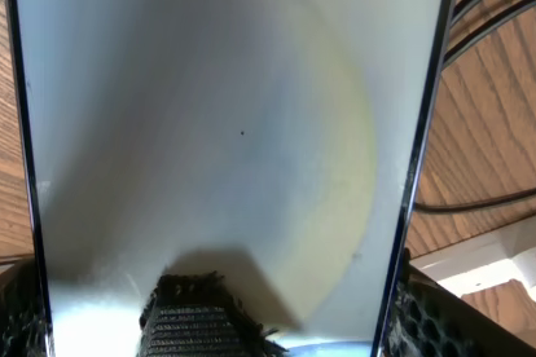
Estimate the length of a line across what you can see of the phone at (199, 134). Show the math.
Real size ≈ 7.2 cm
Edge pixels: (22, 134), (425, 134)
Apparent size = 425 - 22 = 403 px
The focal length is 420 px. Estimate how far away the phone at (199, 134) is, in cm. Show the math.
Depth = focal length × real size / apparent size = 420 × 7.2 / 403 = 7.5 cm
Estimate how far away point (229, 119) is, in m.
0.07
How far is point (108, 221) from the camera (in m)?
0.08
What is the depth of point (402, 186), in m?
0.08
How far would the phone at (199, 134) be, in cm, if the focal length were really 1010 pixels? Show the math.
Depth = focal length × real size / apparent size = 1010 × 7.2 / 403 = 18.0 cm
